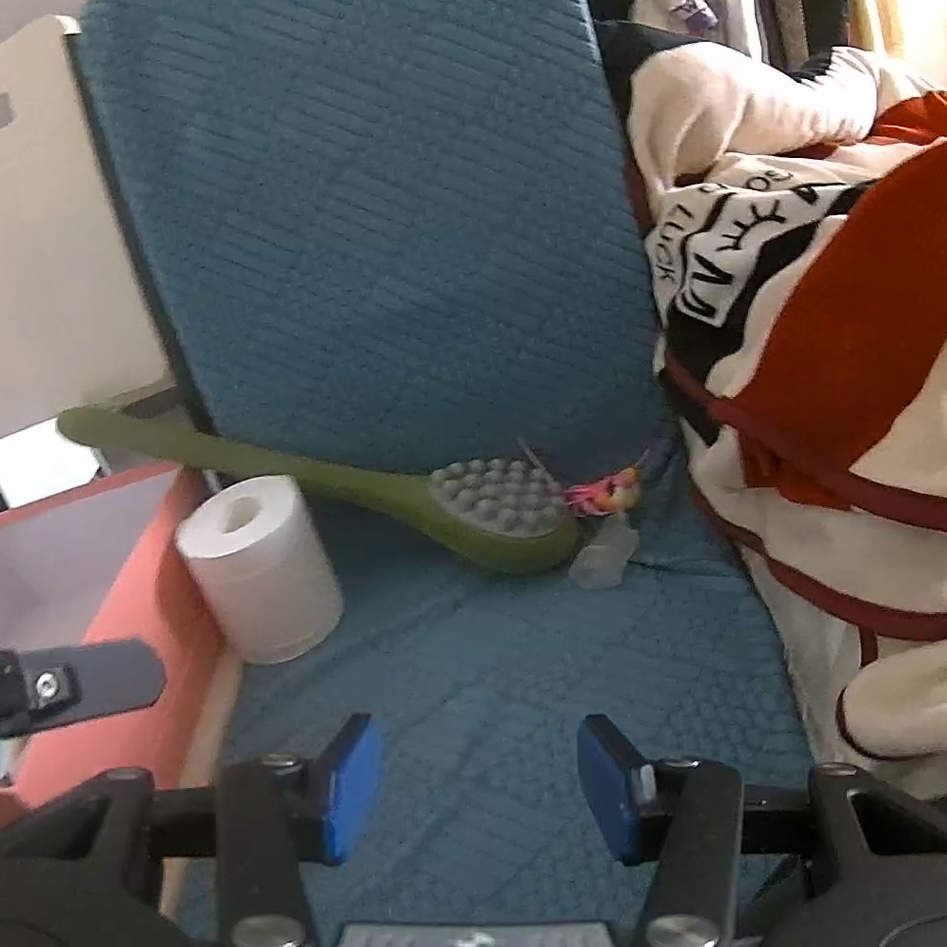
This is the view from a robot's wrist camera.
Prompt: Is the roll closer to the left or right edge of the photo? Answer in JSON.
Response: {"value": "left"}

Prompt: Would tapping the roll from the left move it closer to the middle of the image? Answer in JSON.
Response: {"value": "yes"}

